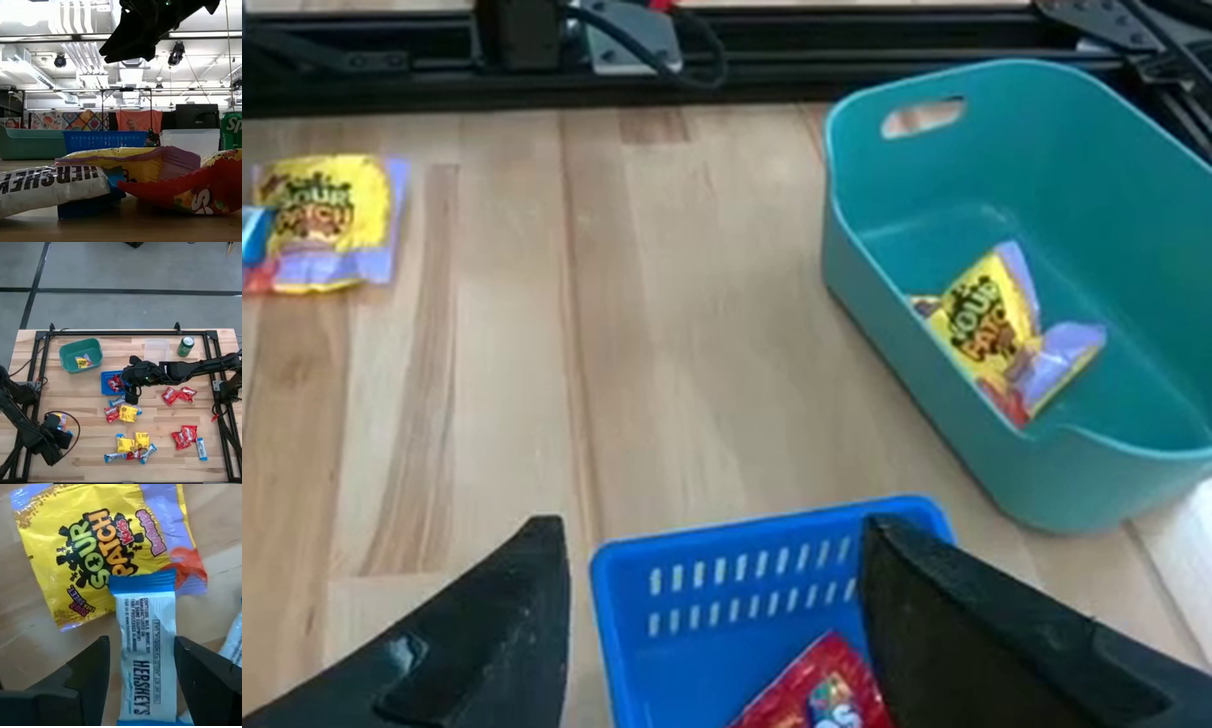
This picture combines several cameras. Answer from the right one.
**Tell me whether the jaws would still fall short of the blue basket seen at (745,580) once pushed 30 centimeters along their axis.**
Nope.

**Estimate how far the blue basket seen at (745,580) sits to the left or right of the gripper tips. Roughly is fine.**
2 centimeters to the right.

